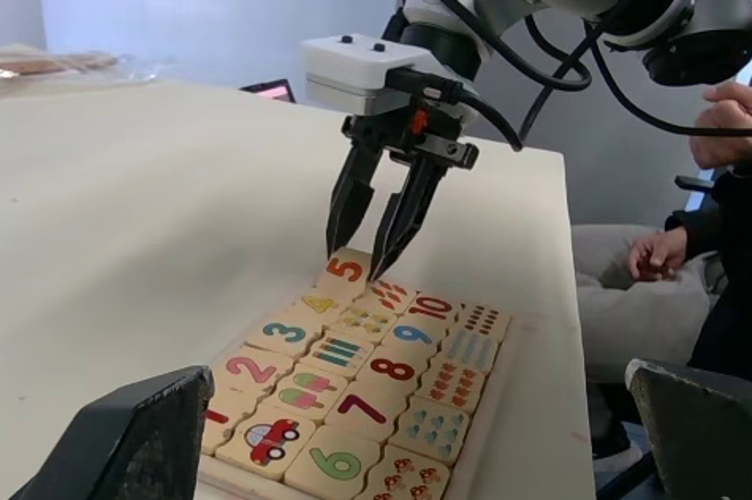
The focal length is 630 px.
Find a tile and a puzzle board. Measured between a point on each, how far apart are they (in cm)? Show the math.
Tile: at (334, 462), depth ~ 24.0 cm
Puzzle board: at (355, 402), depth ~ 27.4 cm
Difference in the image plane ~ 2.0 cm
Depth difference = 27.4 - 24.0 = 3.4 cm
Total distance = sqrt(difference in the image plane**2 + depth difference**2) = sqrt(2.0**2 + 3.4**2) = 3.9 cm
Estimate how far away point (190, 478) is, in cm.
9.4
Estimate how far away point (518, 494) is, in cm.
24.5
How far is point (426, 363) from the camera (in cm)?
31.1
